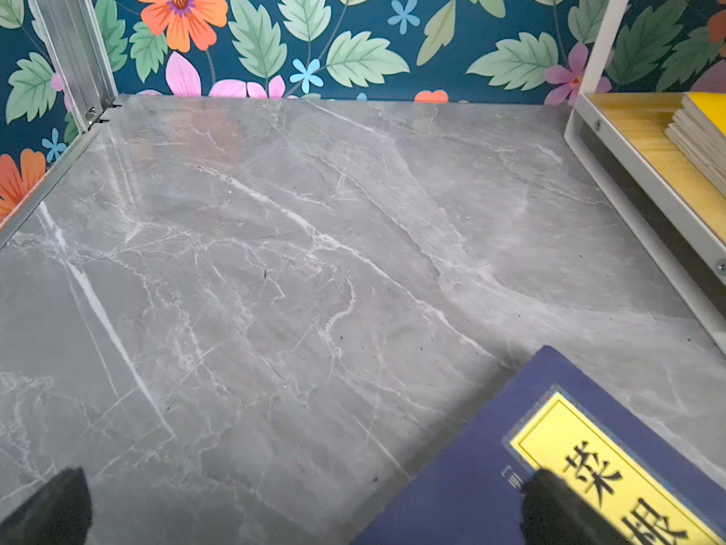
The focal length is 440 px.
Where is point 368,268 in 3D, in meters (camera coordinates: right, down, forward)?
(0.001, -0.003, 0.261)

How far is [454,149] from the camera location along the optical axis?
13.93 inches

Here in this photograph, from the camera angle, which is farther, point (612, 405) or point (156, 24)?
point (156, 24)

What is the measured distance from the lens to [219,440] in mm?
188

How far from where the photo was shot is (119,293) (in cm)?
23.5

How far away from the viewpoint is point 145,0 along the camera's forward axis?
38.0 centimetres

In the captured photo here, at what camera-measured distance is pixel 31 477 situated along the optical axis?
0.558 feet

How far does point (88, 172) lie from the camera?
0.309 metres

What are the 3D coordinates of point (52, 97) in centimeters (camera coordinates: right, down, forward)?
(-30.4, -15.9, 38.8)

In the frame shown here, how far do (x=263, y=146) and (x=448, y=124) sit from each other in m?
0.158

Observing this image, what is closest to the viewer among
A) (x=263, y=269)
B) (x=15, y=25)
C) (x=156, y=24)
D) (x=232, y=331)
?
(x=232, y=331)

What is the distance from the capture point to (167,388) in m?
0.201

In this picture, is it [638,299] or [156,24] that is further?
[156,24]

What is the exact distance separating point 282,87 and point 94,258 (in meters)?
0.260

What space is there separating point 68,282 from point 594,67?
37.5cm

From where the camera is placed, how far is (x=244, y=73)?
0.424 metres

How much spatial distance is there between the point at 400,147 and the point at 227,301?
18.7 centimetres
